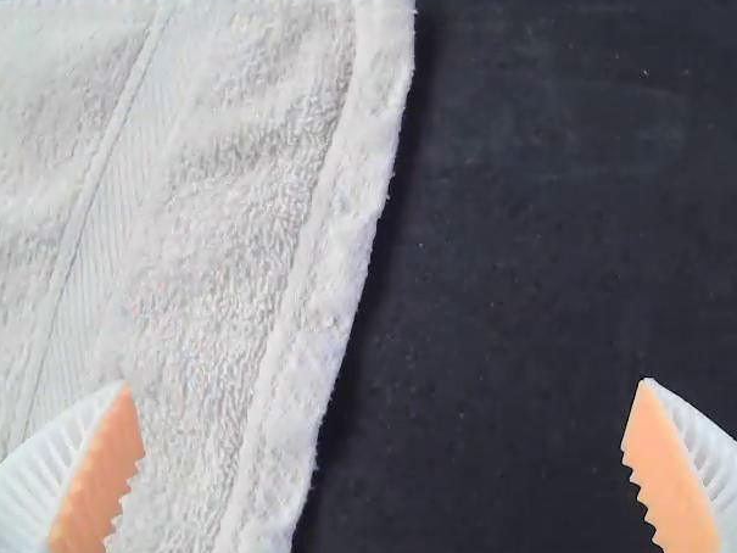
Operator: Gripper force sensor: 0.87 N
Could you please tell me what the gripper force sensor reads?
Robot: 0.87 N
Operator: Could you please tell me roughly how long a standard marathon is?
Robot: About 42.2 kilometres
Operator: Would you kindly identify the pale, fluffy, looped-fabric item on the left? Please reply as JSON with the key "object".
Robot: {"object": "towel"}
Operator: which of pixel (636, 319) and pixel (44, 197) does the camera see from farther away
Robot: pixel (44, 197)
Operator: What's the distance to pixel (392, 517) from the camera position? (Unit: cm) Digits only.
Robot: 15.8
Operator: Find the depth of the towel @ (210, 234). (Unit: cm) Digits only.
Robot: 18.2
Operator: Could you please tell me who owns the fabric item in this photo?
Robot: Can't tell from the photo
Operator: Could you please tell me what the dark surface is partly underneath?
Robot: Under the white towel
